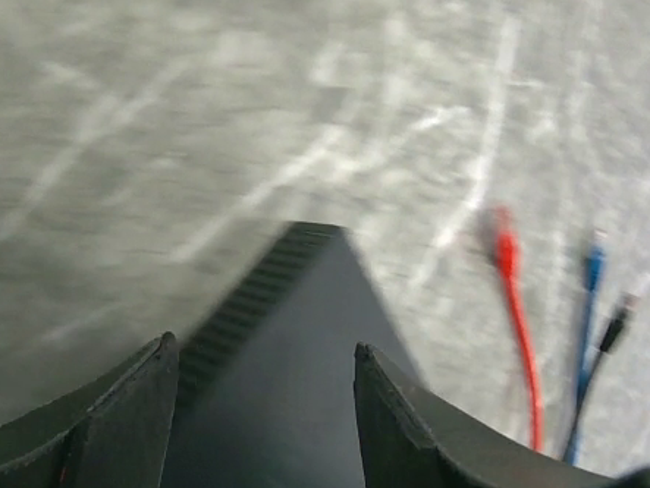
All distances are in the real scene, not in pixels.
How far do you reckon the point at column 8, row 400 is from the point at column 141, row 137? 3.1 inches
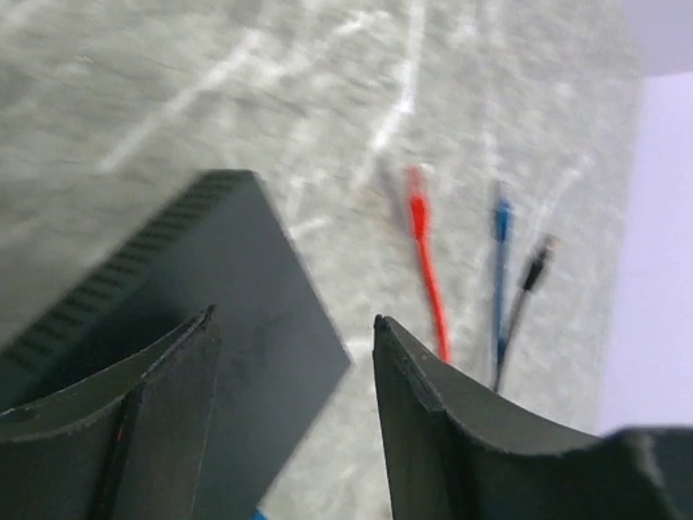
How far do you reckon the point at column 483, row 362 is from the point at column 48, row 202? 13.4 inches
